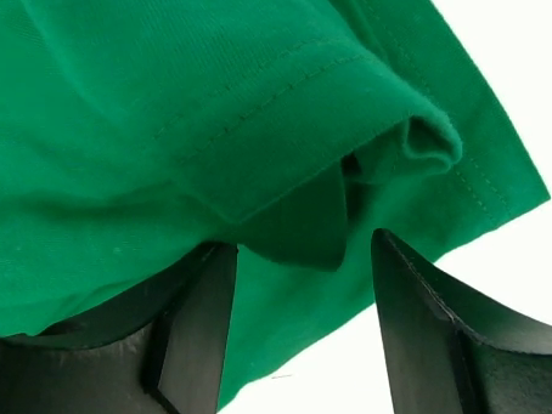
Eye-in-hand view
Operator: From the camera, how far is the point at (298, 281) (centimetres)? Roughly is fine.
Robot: 17 centimetres or so.
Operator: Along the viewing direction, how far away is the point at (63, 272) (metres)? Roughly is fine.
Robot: Its depth is about 0.15 metres.
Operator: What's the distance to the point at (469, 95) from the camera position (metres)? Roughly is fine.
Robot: About 0.14 metres.
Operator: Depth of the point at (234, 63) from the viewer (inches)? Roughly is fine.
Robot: It's roughly 4 inches from the lens.
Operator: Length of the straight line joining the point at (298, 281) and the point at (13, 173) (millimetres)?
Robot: Looks like 96 millimetres.
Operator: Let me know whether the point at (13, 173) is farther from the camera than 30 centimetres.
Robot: Nope
